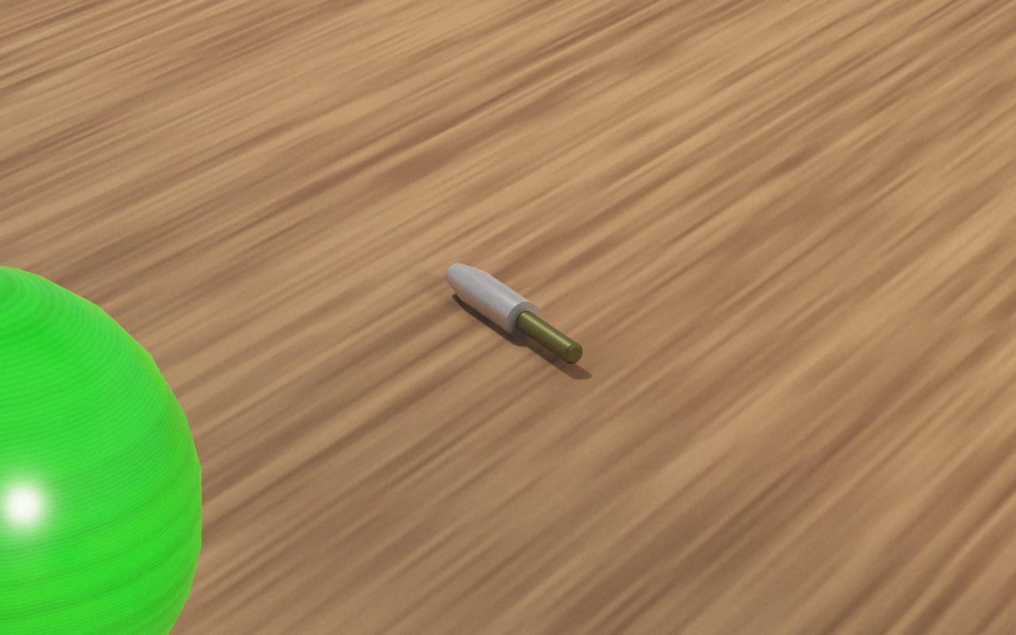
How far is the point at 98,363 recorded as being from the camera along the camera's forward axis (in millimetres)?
365

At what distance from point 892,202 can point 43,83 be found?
197 millimetres

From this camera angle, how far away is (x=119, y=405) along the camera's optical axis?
1.194 ft

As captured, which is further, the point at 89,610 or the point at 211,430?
the point at 211,430

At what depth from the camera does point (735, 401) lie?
50.1cm

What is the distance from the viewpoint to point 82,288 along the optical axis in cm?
54.0

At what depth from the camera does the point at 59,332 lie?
1.196 ft

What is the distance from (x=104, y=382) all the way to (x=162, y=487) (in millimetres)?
16

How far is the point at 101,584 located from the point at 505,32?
0.358m

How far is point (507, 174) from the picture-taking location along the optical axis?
0.605 m

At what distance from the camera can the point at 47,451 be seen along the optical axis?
0.353 meters

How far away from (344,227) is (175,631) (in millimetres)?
167

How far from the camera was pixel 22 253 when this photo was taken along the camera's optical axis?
555 mm

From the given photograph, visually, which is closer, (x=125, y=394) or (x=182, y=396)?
(x=125, y=394)

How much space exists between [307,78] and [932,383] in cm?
20.5

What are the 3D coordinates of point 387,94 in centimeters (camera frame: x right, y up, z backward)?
(-2.7, 5.1, -65.1)

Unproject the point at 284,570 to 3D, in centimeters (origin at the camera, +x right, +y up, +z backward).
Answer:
(-3.4, -3.9, -43.9)

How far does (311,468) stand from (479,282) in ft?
0.238

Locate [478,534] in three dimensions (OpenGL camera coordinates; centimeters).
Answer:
(-0.5, -3.4, -45.1)

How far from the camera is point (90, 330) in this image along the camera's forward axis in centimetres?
37.0

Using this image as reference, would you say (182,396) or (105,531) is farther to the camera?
(182,396)
